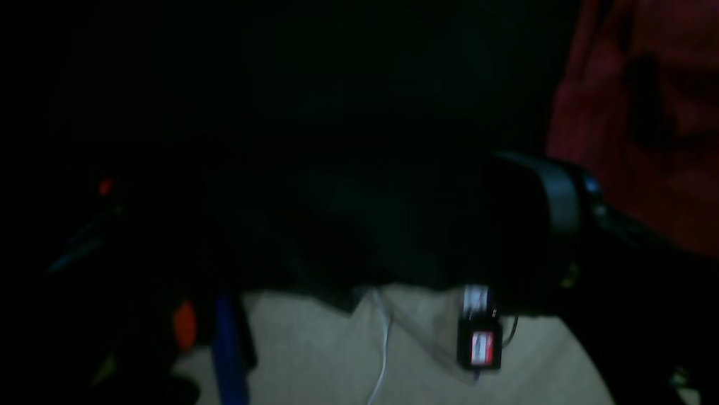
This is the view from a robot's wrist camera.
Is the spot at [400, 185] or the spot at [371, 392] the nearer one?
1. the spot at [400, 185]
2. the spot at [371, 392]
1
I'm checking: the spot at [642, 188] further than 9 centimeters from the camera?
1. No
2. Yes
2
From the camera, how far is the spot at [598, 56]?
1. 41.0 centimeters
2. 20.1 centimeters
2
From the camera, how far is the spot at [634, 3]?
1. 19.9 centimeters
2. 37.9 centimeters
1
